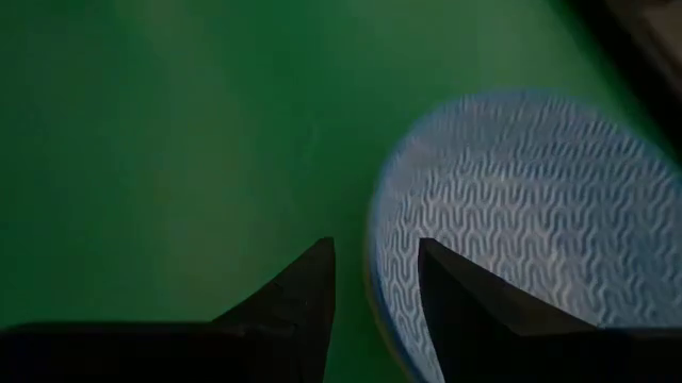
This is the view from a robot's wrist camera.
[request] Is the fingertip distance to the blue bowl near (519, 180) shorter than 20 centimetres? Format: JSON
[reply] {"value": true}
